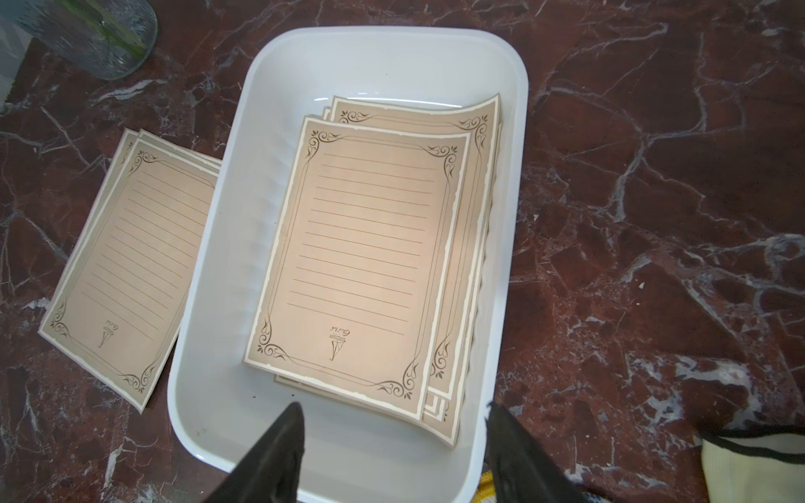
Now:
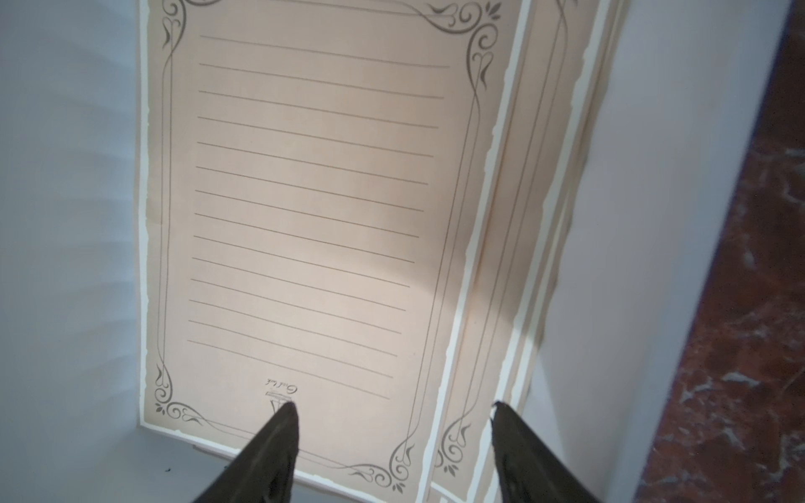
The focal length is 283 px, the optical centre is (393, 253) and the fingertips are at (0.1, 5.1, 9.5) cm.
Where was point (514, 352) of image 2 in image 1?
[469, 294]
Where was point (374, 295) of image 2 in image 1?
[398, 274]
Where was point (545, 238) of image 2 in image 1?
[479, 237]
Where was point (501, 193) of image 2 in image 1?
[460, 219]
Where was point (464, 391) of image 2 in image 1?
[446, 322]
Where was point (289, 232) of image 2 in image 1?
[355, 241]
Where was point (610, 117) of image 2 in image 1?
[494, 185]
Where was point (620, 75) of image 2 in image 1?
[496, 171]
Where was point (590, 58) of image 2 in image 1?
[489, 166]
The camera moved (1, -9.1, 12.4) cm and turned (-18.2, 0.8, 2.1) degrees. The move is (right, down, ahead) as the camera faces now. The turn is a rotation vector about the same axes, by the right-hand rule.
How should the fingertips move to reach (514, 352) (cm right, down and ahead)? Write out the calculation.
Same point in image 1: (469, 294)
Lens distortion: small
Without the rotation = (469, 294) rotated by (18.2, -0.8, -2.1) degrees = (465, 201)
Shift in y = 201 - 352 = -151 px
Pixels from centre = 201 - 253 = -52 px
Depth = (focal length * move down - pixels from centre * move ahead) / shift = (283 * (-9.1) - (-52) * 12.4) / (-151) = (-2575.3 - (-644.8)) / (-151) = -1930.5 / (-151) = 12.8 cm
Right of the camera ≈ 5.5 cm
Down from the camera ≈ 4.2 cm
Offset = (right, down, depth) - fingertips = (5.5, 4.2, 12.8) - (0.1, 5.1, 9.5) = (5.4, -0.9, 3.3) cm
Would closing now pinch that exact spot? no
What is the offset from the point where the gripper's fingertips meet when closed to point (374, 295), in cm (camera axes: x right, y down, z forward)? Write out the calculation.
Same point in image 1: (398, 274)
Lens distortion: small
Without the rotation = (398, 274) rotated by (18.2, -0.8, -2.1) degrees = (393, 183)
Shift in y = 183 - 295 = -112 px
Pixels from centre = 183 - 253 = -70 px
Depth = (focal length * move down - pixels from centre * move ahead) / shift = (283 * (-9.1) - (-70) * 12.4) / (-112) = (-2575.3 - (-868)) / (-112) = -1707.3 / (-112) = 15.2 cm
Right of the camera ≈ -1.1 cm
Down from the camera ≈ 2.1 cm
Offset = (right, down, depth) - fingertips = (-1.1, 2.1, 15.2) - (0.1, 5.1, 9.5) = (-1.2, -3.0, 5.7) cm
Would closing now pinch that exact spot? no
